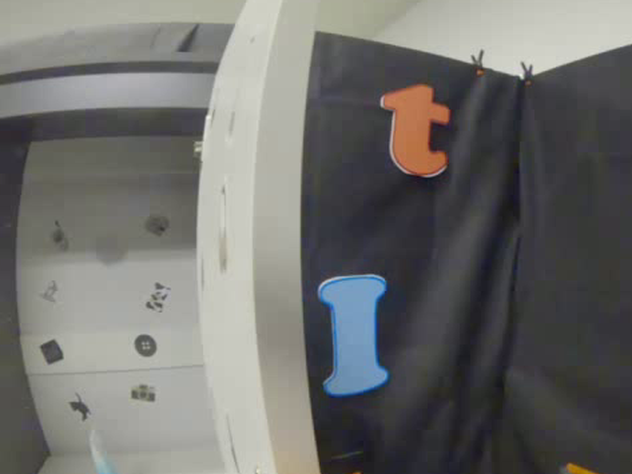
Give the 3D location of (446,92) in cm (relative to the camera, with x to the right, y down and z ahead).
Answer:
(33.1, -47.5, 113.7)

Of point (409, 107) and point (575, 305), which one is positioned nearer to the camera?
point (575, 305)

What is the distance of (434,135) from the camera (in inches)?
43.62

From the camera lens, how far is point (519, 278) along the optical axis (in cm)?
105.6

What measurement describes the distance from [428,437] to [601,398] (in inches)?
18.59

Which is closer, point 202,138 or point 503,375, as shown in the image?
point 202,138

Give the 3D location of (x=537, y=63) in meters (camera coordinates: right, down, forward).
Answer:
(0.632, -0.666, 1.166)

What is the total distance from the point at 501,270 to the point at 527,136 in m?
0.45

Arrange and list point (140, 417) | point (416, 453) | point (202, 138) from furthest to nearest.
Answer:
point (416, 453)
point (202, 138)
point (140, 417)

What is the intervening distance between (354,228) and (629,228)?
0.62 m

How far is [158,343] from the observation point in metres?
0.70

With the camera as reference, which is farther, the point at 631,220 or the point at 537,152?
the point at 537,152

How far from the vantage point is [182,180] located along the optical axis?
776 millimetres

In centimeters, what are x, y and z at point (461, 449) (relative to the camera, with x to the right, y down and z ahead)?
(37.0, 66.7, 101.8)

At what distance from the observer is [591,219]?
849mm

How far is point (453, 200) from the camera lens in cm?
109.5

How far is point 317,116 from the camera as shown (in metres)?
1.04

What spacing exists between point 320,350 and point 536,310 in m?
0.55

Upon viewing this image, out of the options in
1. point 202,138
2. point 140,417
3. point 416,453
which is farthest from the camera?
point 416,453

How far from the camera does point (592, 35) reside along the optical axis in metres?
0.97

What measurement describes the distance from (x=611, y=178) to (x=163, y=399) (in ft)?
3.41

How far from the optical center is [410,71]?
3.676ft

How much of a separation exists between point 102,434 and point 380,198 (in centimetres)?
83.6
